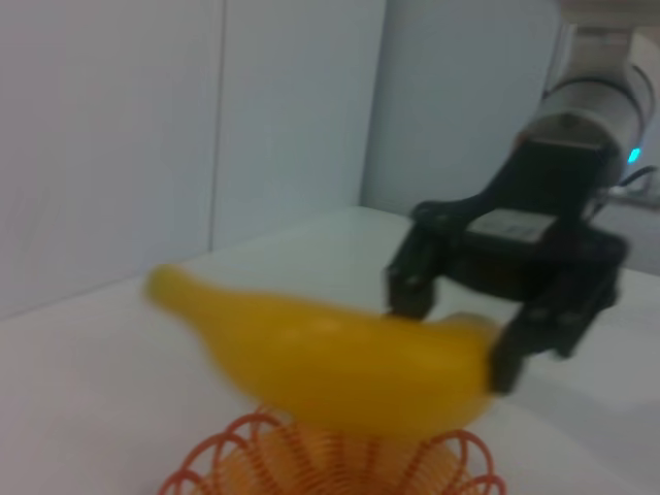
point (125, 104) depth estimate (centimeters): 54.7
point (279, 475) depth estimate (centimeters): 33.7
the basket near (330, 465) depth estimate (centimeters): 35.1
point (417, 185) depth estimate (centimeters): 100.9
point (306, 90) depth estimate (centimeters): 81.1
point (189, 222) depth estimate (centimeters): 66.1
